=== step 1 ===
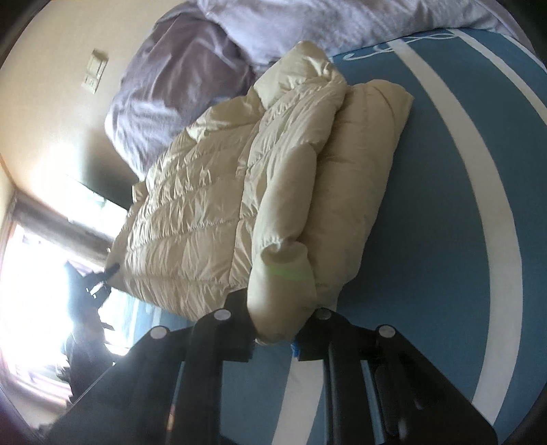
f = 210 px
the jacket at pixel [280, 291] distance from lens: 7.2 cm
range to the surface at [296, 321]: 7.2 cm
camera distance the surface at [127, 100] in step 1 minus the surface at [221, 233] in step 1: 25.4 cm
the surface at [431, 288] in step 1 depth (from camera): 9.2 cm
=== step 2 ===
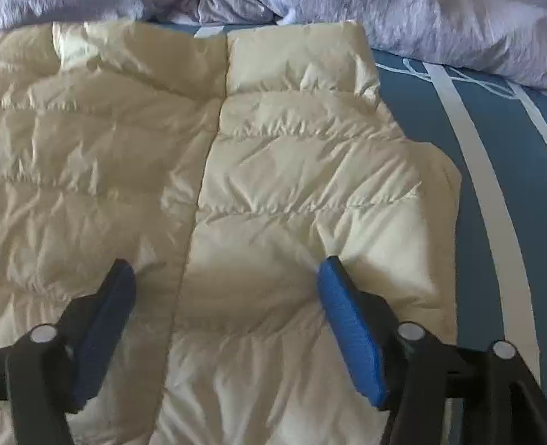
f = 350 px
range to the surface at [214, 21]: 35.1 cm
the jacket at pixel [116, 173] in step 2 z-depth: 13.9 cm
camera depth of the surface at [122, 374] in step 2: 10.1 cm
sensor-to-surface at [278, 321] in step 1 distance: 7.0 cm
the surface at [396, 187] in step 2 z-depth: 13.2 cm
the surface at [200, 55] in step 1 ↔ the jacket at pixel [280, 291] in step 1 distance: 47.8 cm
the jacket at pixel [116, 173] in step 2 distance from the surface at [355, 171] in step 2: 10.3 cm
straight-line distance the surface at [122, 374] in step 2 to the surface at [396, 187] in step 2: 12.3 cm
